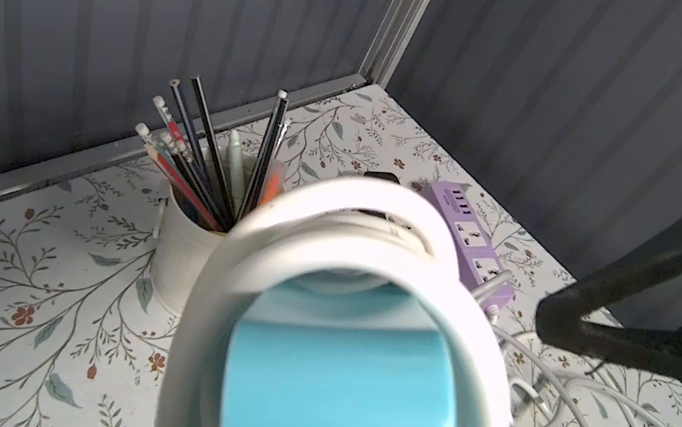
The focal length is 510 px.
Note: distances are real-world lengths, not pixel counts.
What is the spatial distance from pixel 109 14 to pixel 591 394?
605 millimetres

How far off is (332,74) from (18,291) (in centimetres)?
51.7

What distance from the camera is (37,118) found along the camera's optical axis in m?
0.465

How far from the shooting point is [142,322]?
0.432 meters

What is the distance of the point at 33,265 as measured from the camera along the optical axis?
1.384 feet

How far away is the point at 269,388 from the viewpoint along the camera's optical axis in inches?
3.00

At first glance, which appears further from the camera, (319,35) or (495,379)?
(319,35)

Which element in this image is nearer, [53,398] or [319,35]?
[53,398]

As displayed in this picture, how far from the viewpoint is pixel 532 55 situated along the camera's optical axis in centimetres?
67.6

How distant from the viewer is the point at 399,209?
119mm

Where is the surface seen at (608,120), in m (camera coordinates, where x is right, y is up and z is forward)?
(0.334, 0.110, 0.643)

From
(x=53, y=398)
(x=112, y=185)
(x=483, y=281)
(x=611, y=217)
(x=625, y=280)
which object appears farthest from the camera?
(x=611, y=217)

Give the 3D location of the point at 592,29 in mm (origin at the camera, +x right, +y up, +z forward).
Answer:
(306, 211, 619)

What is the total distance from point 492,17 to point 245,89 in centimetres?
35.0

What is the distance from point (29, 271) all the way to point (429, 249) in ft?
1.328

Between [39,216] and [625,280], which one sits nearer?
[625,280]

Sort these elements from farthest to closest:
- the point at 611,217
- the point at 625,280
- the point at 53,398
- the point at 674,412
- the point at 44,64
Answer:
the point at 611,217 → the point at 674,412 → the point at 44,64 → the point at 53,398 → the point at 625,280

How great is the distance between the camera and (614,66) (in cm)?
61.7

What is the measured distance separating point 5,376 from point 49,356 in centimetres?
2.9

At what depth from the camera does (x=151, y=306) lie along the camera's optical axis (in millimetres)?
443

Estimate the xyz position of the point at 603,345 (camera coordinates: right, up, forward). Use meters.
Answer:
(0.095, -0.044, 0.193)

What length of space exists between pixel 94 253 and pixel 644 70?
2.031 ft

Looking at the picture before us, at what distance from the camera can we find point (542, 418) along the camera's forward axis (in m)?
0.535
